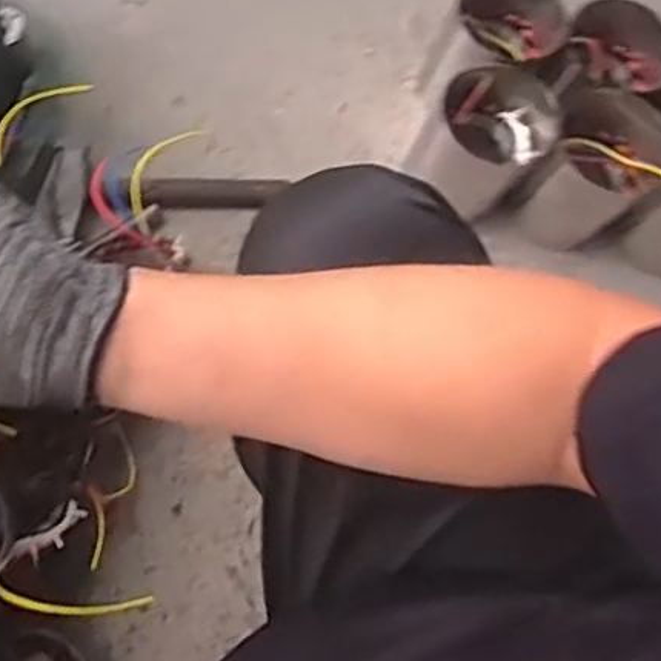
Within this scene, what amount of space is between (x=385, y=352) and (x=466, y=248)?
0.133 metres

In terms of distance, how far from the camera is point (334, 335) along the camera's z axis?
0.407 meters

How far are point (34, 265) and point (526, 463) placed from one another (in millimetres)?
240

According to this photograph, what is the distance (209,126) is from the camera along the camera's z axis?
1053 mm

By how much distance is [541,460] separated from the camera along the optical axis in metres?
0.435

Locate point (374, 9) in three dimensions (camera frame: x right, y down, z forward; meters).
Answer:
(0.056, -0.417, 1.136)

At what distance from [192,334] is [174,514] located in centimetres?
55.8

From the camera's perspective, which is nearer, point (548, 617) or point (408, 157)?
point (548, 617)

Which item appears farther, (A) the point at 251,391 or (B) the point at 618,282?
(B) the point at 618,282

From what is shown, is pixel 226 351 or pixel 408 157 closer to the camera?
pixel 226 351

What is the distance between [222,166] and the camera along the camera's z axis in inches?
40.78

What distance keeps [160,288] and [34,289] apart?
57 millimetres

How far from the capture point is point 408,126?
3.565 ft

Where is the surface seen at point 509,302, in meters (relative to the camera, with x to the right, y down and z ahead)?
(0.076, -0.014, 0.412)

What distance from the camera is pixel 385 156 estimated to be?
1079 mm

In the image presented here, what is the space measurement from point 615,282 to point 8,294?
89.3 centimetres

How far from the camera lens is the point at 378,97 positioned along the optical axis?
1.105 meters

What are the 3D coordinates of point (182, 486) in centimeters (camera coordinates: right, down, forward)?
(-15.6, 15.9, 92.7)

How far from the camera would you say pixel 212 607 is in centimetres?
89.8

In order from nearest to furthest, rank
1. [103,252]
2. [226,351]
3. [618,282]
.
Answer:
[226,351], [103,252], [618,282]

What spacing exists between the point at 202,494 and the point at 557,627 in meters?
0.580

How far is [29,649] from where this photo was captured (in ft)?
2.644

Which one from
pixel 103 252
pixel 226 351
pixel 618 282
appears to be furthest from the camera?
pixel 618 282
